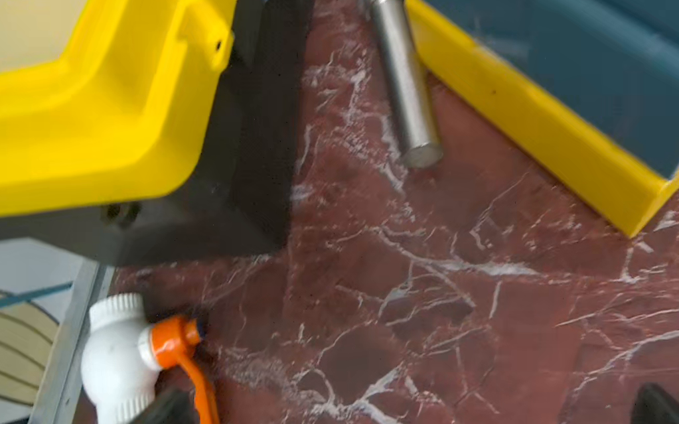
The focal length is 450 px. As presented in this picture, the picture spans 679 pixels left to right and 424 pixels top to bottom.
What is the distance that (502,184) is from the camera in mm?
300

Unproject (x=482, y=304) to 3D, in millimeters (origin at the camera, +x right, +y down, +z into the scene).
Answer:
(92, 54, 278)

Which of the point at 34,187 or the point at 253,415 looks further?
the point at 253,415

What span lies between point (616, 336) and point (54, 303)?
432mm

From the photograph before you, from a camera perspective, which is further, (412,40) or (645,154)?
(412,40)

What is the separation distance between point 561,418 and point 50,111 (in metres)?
0.279

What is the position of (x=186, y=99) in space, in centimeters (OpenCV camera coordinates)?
(-6.8, -4.9, 21.4)

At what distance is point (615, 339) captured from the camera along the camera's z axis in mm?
245

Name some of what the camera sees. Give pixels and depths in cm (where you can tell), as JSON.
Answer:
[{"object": "orange lever", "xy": [206, 409]}, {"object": "grey metal cylinder", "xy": [399, 58], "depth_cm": 33.4}, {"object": "yellow toolbox", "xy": [62, 16], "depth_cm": 21.4}]

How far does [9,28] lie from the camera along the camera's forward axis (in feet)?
0.737

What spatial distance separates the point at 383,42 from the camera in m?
0.348

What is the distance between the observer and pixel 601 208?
9.98 inches

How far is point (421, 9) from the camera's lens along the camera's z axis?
0.939 ft

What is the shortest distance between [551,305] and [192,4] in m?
0.256

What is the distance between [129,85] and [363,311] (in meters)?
0.185

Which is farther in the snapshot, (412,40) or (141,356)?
(412,40)

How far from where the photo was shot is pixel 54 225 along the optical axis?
274 millimetres

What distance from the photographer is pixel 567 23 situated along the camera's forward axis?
0.564 feet
